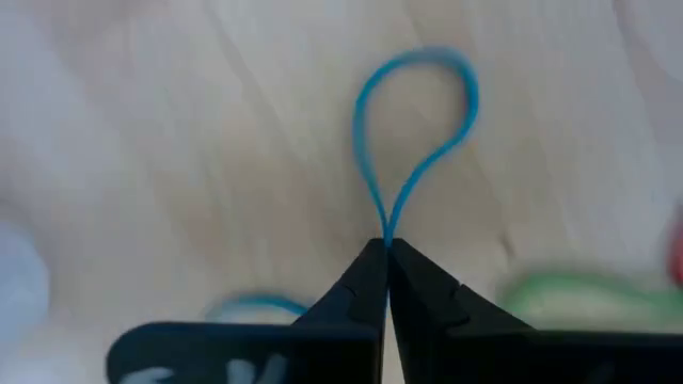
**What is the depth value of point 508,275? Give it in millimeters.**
118

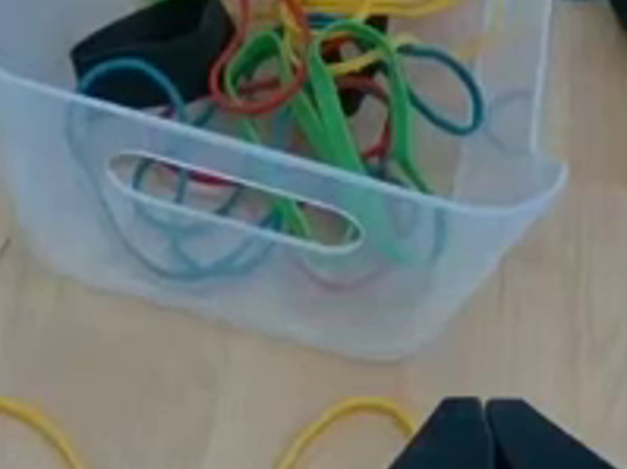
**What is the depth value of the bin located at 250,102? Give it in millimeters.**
307

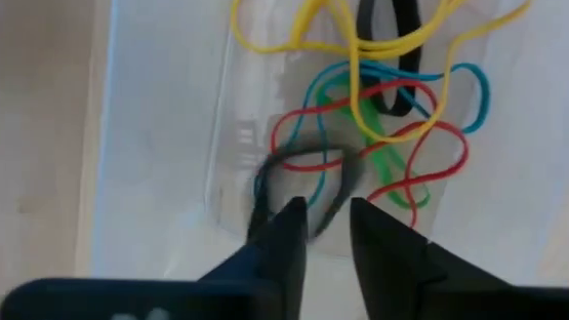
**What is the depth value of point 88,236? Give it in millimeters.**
181

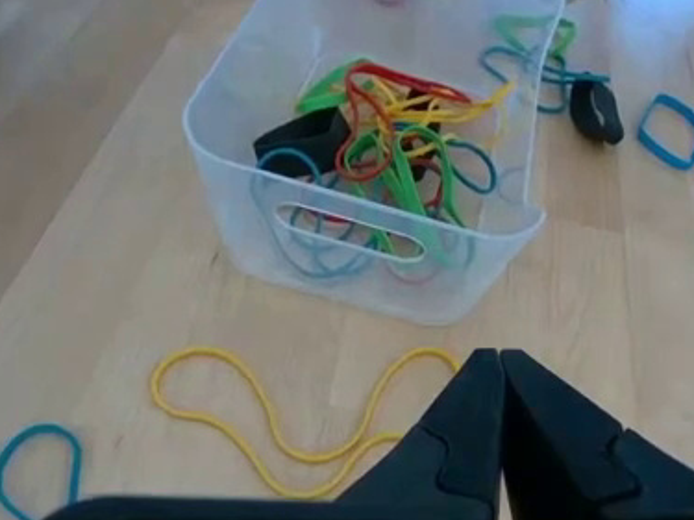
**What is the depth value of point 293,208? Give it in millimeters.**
225

